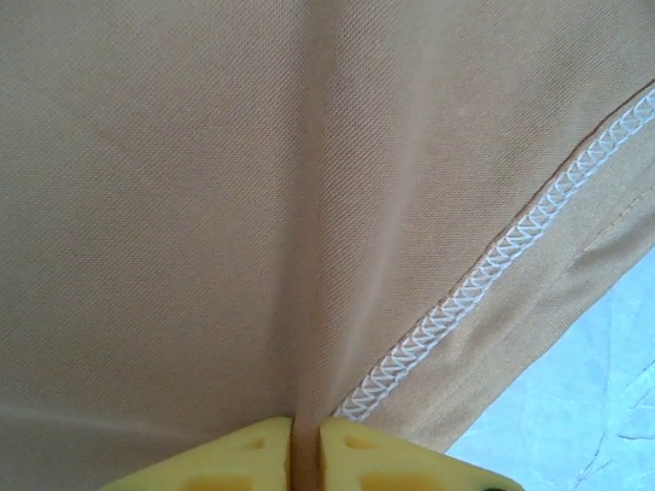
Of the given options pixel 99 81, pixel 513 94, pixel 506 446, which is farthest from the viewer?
pixel 506 446

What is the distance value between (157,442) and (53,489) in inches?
0.77

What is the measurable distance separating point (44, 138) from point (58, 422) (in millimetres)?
47

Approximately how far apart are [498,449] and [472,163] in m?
0.07

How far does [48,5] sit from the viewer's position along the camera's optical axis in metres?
0.06

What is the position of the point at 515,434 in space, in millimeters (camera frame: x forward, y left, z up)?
(110, -44, -44)

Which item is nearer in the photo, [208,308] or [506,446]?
[208,308]

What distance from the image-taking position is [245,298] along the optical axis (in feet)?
0.27

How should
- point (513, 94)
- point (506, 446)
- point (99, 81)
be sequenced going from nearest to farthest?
point (99, 81)
point (513, 94)
point (506, 446)

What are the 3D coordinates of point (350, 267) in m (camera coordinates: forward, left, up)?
(0.083, -0.004, -0.004)

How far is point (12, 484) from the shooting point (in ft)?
0.25

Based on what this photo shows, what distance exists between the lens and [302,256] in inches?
3.24

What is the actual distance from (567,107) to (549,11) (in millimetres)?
18

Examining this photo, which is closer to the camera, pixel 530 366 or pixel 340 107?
pixel 340 107

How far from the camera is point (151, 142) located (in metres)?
0.07

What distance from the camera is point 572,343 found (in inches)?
4.31

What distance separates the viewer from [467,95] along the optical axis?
0.09 meters

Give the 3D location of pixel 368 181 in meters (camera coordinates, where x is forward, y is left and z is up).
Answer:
(0.081, -0.007, 0.011)

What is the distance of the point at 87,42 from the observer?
6.6cm

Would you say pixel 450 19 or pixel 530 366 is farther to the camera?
pixel 530 366

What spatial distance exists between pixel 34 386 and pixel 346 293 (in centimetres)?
5.5

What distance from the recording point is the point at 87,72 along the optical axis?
0.07 meters
